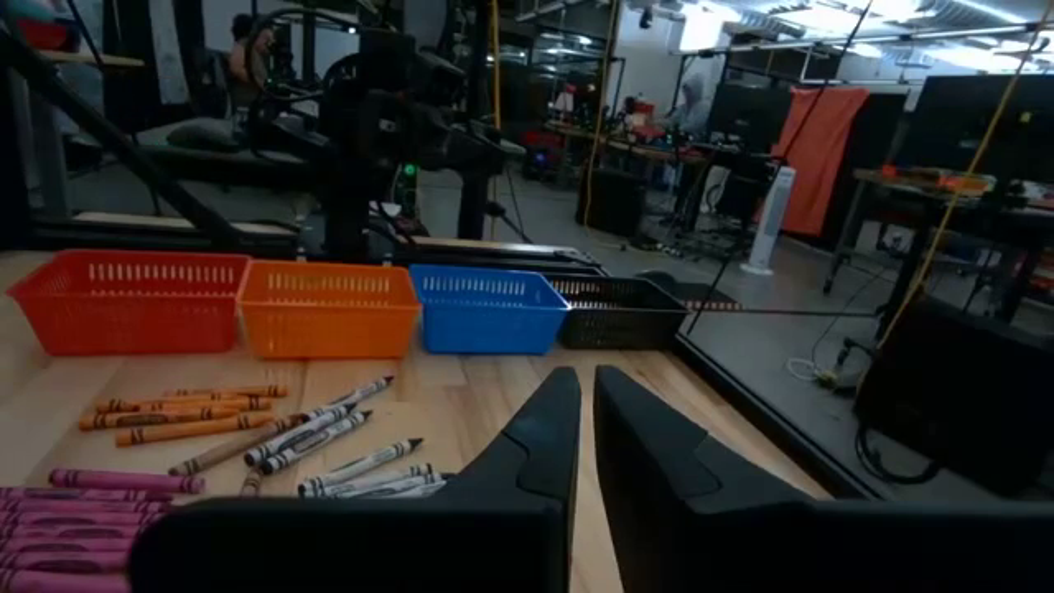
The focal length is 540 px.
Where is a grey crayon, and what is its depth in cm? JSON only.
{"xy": [404, 447], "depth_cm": 37.3}
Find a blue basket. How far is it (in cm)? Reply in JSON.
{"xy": [496, 310], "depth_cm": 51.5}
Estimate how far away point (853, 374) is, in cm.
271.8
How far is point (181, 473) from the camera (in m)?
0.32
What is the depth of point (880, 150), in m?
4.37
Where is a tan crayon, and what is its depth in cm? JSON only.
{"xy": [242, 443], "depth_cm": 35.1}
